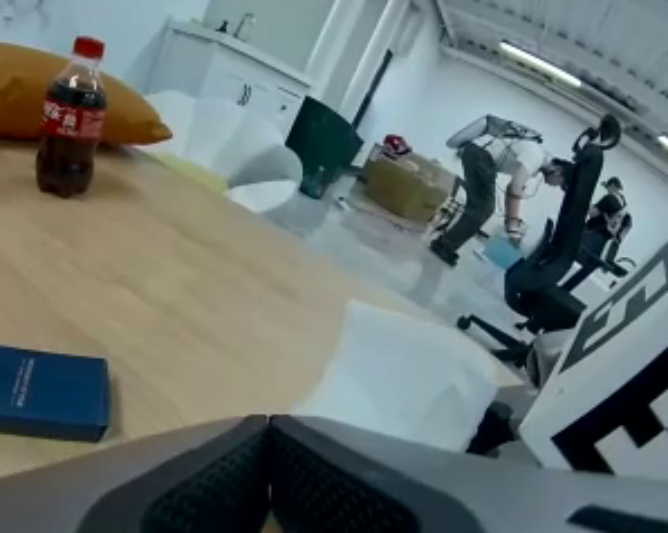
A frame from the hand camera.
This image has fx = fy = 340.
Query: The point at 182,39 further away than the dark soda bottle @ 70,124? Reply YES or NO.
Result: YES
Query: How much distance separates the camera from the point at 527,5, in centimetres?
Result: 311.3 centimetres
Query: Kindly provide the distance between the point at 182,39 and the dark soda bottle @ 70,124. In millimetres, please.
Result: 1758 millimetres
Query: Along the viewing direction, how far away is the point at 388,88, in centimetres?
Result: 439.2 centimetres
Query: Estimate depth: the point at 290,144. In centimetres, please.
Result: 260.1 centimetres
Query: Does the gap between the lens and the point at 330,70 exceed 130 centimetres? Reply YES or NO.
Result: YES
